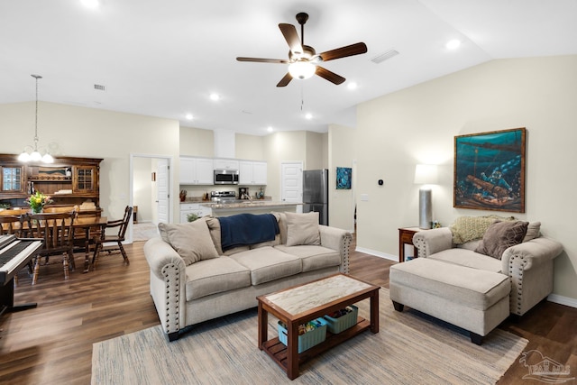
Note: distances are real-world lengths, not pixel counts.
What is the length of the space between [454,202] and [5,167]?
7457 mm

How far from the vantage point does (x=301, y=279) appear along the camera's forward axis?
122 inches

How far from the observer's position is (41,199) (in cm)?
400

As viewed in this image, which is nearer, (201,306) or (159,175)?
(201,306)

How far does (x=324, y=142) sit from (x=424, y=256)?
5.42m

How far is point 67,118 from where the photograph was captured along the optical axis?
5352mm

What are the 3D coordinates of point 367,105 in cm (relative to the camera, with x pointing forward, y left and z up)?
(507, -147, 163)

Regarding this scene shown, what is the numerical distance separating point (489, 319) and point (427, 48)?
2853 millimetres

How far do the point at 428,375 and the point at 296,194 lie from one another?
6076 millimetres

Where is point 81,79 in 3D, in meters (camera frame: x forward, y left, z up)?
(4.11, 3.13, 1.70)

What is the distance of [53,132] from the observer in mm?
5254

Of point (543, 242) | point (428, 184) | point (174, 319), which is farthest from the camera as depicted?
point (428, 184)

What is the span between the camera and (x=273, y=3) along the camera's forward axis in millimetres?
2398

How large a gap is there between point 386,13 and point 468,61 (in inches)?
67.6

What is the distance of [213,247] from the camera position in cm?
299

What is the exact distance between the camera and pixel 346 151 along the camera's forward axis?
7227 mm

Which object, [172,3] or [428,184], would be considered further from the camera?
[428,184]

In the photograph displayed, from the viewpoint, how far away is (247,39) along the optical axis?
9.87 ft

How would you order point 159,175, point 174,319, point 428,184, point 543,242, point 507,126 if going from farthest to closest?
1. point 159,175
2. point 428,184
3. point 507,126
4. point 543,242
5. point 174,319

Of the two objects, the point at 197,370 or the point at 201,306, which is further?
the point at 201,306

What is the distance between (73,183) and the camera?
531cm

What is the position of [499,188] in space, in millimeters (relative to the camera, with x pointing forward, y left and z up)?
(3381, -2617, 45)

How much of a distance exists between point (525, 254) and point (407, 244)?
1.89 m
